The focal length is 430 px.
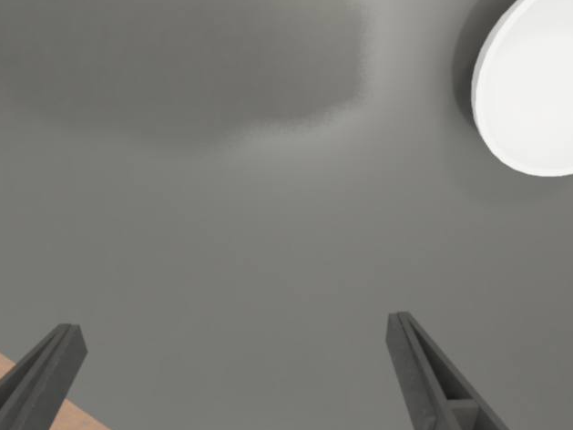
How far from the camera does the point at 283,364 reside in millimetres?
293

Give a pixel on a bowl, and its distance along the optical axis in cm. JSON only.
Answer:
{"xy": [531, 86], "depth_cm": 20.2}

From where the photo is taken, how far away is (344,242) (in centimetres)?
24.6

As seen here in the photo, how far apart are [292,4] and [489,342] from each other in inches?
9.66

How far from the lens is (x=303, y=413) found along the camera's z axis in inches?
12.54

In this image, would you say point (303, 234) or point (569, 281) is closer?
point (303, 234)

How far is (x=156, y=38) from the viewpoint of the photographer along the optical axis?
19.0 centimetres

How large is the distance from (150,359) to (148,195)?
0.123 m

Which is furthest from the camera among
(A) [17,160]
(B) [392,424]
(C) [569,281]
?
(B) [392,424]

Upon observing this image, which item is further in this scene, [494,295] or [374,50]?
[494,295]

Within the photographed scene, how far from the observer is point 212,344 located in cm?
28.1

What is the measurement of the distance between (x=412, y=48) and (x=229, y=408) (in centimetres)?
26.5

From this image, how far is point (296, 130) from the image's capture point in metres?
0.213

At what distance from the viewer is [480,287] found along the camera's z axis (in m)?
0.266

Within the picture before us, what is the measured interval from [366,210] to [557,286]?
0.137 metres

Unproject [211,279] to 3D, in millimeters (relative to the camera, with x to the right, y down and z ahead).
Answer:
(-44, 38, 255)

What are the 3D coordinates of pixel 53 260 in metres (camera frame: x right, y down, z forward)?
(-0.133, 0.026, 0.245)

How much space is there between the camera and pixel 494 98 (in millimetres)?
202
